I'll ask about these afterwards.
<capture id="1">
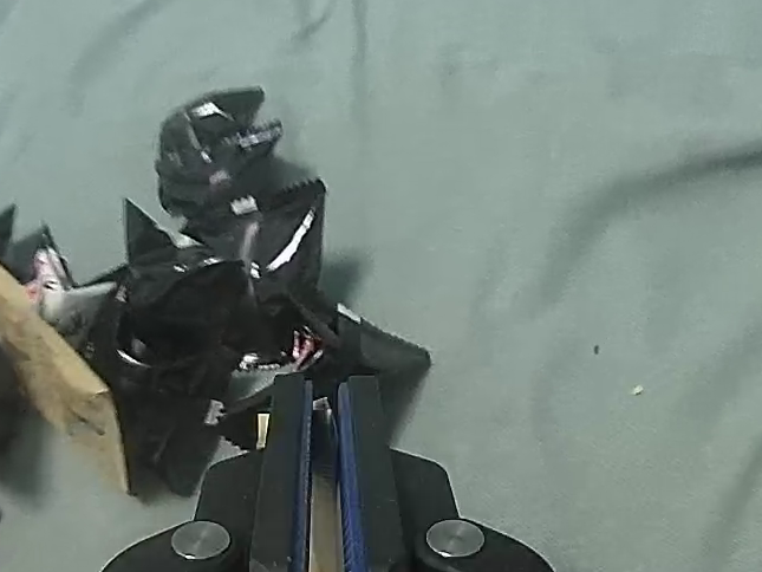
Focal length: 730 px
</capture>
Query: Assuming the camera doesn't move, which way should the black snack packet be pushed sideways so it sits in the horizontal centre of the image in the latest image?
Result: right
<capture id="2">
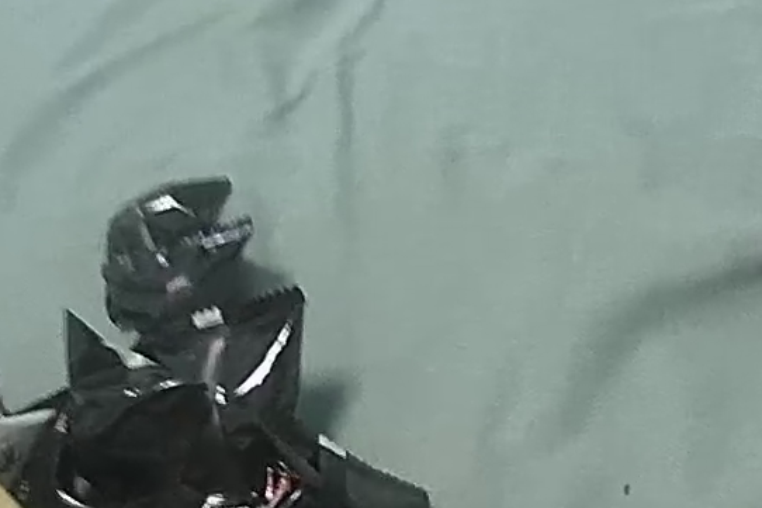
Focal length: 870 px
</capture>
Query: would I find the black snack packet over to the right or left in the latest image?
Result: left
